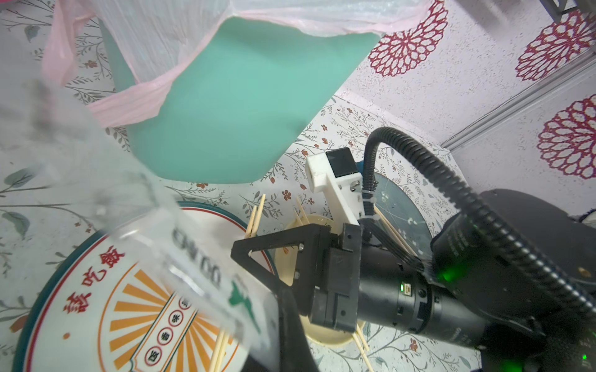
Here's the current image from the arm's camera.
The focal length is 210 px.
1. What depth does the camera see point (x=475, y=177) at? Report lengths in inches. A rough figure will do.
about 29 inches
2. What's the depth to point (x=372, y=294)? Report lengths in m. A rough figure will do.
about 0.15 metres
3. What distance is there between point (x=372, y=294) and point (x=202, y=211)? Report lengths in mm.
about 191 millimetres
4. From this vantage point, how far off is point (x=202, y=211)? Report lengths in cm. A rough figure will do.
about 25 centimetres
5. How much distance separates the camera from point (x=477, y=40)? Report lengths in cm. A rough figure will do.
about 51 centimetres
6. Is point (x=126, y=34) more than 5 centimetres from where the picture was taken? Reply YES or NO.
YES
